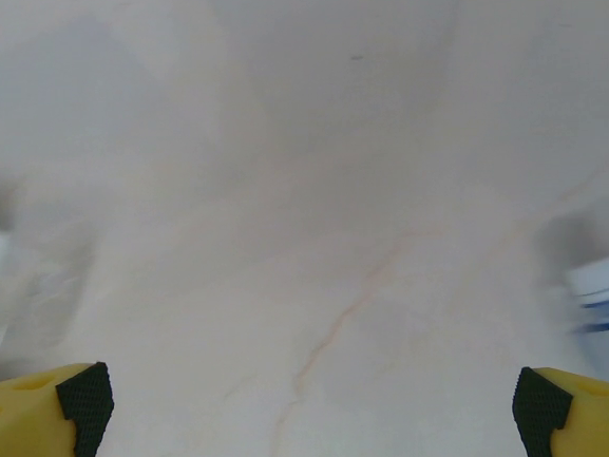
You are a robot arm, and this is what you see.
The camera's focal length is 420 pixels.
depth of the surface at (184, 244) 264 mm
Report the depth value at the surface at (33, 417). 70 mm
Camera distance of the surface at (221, 190)? 268 mm
